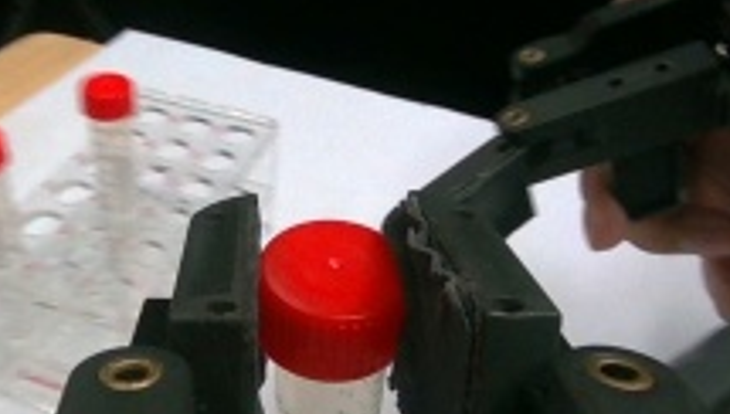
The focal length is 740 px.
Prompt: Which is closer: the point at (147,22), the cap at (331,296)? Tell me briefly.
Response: The cap at (331,296), by the look of it.

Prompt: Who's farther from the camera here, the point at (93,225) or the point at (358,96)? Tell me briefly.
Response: The point at (358,96) sits farther back.

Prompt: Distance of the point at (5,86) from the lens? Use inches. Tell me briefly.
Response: Its depth is about 21.4 in.

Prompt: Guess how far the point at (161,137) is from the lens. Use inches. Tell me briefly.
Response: Estimated at 14.0 in.

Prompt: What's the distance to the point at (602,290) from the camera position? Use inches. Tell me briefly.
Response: Close to 16.1 in.

